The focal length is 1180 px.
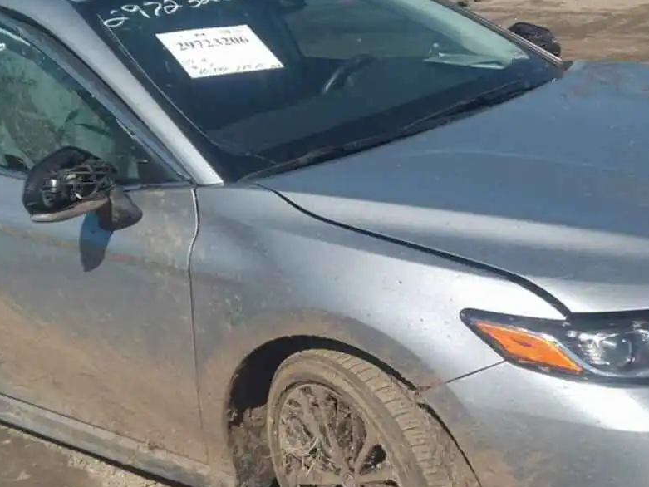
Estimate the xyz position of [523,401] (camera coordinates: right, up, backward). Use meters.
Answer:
(0.42, -0.34, -2.47)

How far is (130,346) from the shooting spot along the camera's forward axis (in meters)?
3.29

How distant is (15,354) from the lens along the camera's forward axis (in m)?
3.72

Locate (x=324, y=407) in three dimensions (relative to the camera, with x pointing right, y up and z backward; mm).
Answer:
(1, -411, -2925)

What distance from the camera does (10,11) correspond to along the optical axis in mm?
3639

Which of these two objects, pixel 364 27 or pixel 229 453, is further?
pixel 364 27

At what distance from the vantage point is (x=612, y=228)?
2.63 meters

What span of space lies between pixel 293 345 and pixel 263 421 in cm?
35

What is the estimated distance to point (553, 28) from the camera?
15.2m

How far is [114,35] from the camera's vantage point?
11.2 ft

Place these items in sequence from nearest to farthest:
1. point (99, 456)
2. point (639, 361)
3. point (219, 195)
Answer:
point (639, 361), point (219, 195), point (99, 456)

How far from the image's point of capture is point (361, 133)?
3298 mm

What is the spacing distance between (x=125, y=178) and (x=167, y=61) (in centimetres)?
37

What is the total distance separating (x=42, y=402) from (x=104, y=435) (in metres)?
0.32

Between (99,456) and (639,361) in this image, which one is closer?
(639,361)

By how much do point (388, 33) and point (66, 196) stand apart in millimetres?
1349

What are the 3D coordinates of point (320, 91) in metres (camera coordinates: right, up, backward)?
(-0.01, 0.45, -3.51)

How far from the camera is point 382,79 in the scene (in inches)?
143

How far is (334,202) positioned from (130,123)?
694 mm

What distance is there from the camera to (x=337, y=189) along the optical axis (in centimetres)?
294

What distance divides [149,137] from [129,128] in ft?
0.26

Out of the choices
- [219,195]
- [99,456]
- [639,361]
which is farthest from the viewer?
[99,456]

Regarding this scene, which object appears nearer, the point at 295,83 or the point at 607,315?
the point at 607,315
